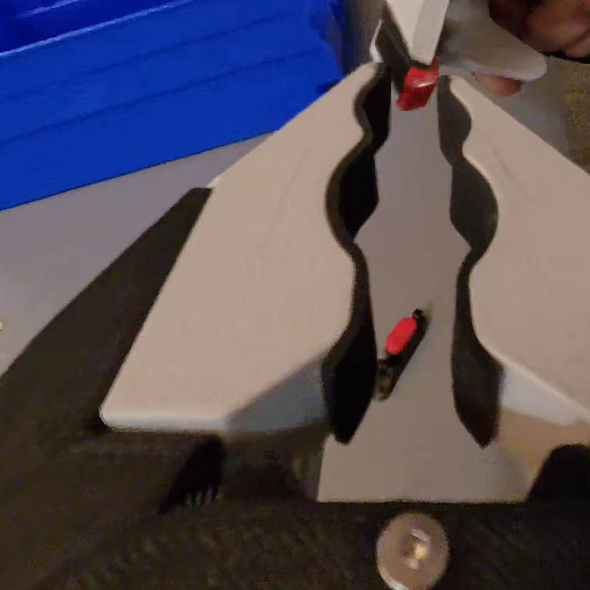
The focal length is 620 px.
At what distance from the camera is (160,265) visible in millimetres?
89

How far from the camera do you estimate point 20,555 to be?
6.7cm

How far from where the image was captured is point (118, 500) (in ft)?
0.23

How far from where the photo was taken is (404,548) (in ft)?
0.19

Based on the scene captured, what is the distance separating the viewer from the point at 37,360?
0.267ft

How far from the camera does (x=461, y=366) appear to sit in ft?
0.26

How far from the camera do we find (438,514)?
0.191 ft

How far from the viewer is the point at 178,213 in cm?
9.6
